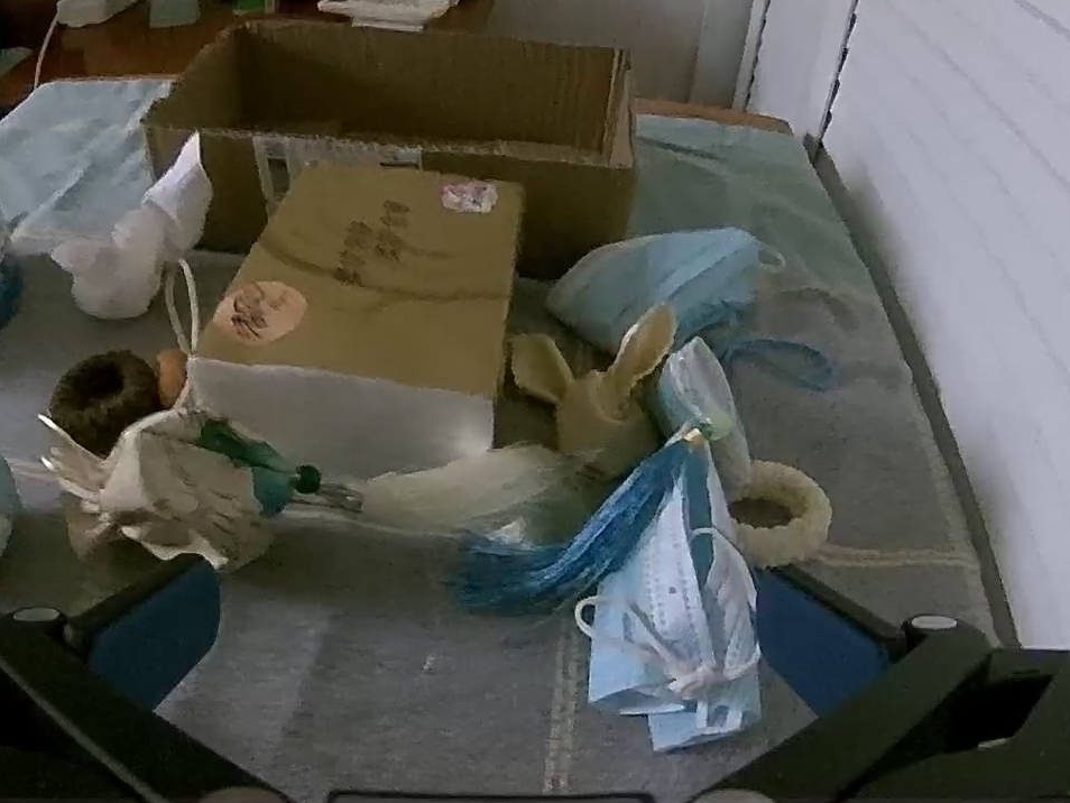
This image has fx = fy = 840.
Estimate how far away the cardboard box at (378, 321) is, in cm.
27.3
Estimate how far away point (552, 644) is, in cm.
24.4
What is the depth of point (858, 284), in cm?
39.5
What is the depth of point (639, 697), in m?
0.215
